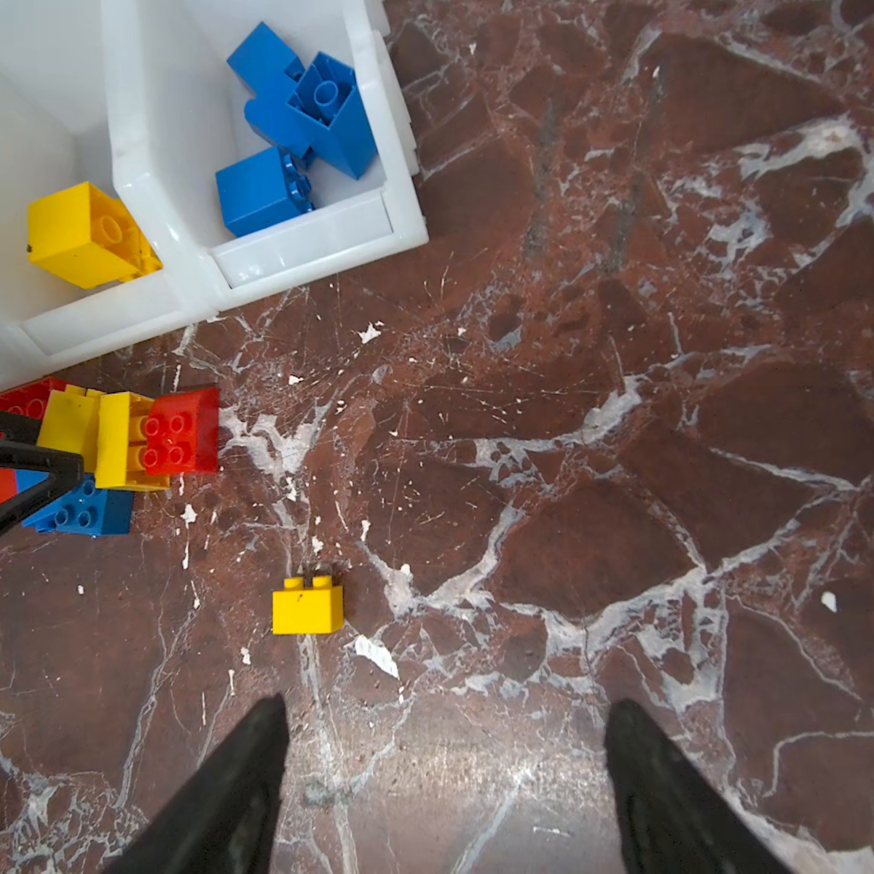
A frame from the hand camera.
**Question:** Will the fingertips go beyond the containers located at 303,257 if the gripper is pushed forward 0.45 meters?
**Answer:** yes

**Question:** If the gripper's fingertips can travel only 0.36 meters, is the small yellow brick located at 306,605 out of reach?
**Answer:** no

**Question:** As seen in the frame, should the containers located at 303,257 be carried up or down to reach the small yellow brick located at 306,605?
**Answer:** down

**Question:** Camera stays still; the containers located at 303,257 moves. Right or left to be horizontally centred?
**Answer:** right

